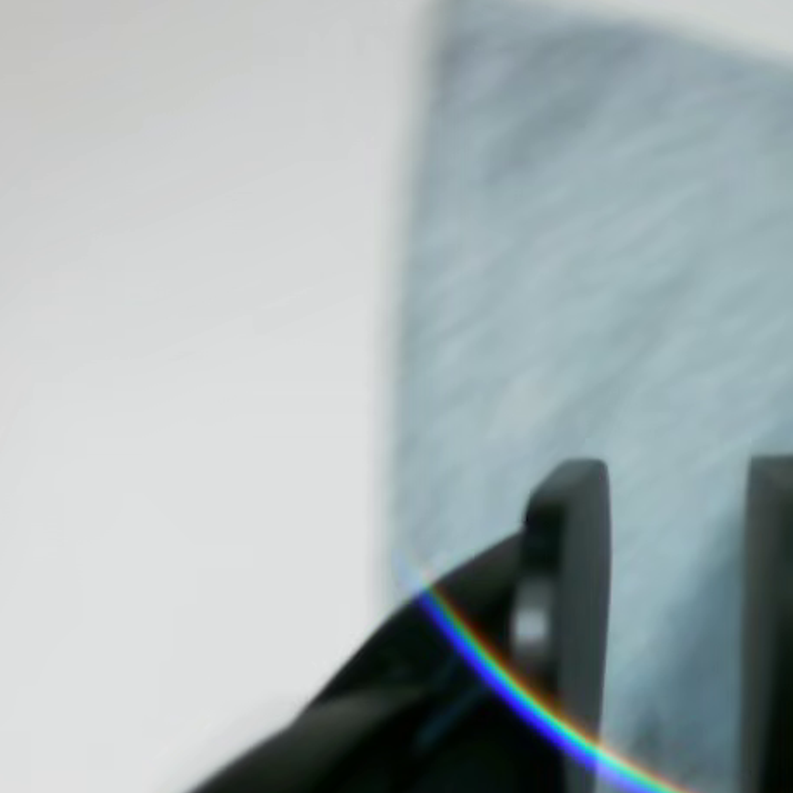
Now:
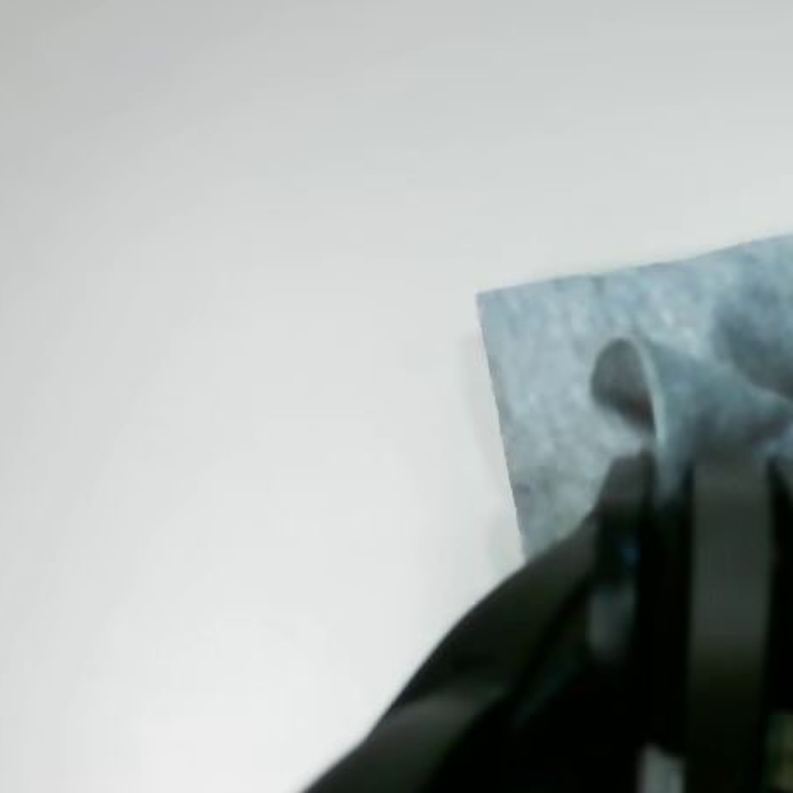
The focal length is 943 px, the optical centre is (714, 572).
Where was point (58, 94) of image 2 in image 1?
[160, 291]
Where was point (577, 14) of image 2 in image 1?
[583, 336]
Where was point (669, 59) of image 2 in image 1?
[643, 383]
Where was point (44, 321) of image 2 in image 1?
[89, 461]
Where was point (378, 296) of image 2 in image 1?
[379, 504]
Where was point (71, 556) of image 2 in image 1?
[47, 662]
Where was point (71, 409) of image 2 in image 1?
[89, 538]
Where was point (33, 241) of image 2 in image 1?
[101, 396]
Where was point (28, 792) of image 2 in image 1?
out of view
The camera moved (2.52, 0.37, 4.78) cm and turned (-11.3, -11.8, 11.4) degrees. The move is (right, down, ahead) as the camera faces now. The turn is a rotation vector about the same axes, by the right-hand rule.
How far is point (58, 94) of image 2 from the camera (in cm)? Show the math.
Match in image 1: (160, 291)
Lens distortion: too large to triangulate
Depth by eye ≈ 16.8 cm
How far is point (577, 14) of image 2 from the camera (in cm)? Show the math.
Match in image 1: (583, 336)
Lens distortion: small
Corrected for the turn = (583, 336) rotated by (11.3, 11.8, -11.4) degrees = (709, 144)
Parallax in x = 709 − 577 = 132 px
Pixels from centre = 709 − 714 = -5 px
Depth = (focal length × move right − pixels from centre × move ahead) ÷ parallax = (943 × 2.52 − (-5) × 4.78) ÷ 132 = (2376.36 − (-23.9)) ÷ 132 = 2400.26 ÷ 132 = 18.2 cm
